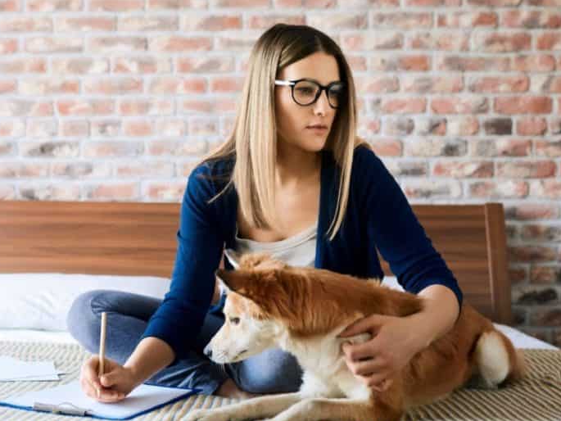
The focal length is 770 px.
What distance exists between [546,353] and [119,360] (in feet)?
4.31

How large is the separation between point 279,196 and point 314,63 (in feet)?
1.14

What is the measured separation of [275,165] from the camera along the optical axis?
184 cm

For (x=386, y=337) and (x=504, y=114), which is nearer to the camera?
(x=386, y=337)

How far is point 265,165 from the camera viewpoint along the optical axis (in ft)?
5.93

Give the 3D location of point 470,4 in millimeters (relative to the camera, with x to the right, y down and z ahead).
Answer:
(807, -875, 3285)

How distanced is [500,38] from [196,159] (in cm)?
139

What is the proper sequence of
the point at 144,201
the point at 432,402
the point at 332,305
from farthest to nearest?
the point at 144,201, the point at 432,402, the point at 332,305

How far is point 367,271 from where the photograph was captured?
189 cm

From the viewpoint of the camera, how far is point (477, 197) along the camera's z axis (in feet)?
10.8

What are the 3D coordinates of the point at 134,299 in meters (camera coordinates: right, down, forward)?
(-0.37, 0.22, 1.94)

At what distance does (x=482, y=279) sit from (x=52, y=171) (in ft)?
6.07

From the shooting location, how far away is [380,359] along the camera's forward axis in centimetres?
144

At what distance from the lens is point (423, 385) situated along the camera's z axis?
1.60 meters

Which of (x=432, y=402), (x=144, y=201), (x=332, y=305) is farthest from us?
(x=144, y=201)

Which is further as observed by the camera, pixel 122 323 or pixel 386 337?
pixel 122 323

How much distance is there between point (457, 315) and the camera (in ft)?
5.56

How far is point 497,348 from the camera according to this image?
187cm

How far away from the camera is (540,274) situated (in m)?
3.28

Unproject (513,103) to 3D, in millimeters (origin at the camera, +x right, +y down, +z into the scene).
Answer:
(982, -453, 3290)

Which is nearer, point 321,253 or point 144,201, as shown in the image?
point 321,253

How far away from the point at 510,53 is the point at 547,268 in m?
0.92

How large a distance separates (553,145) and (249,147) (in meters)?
1.90
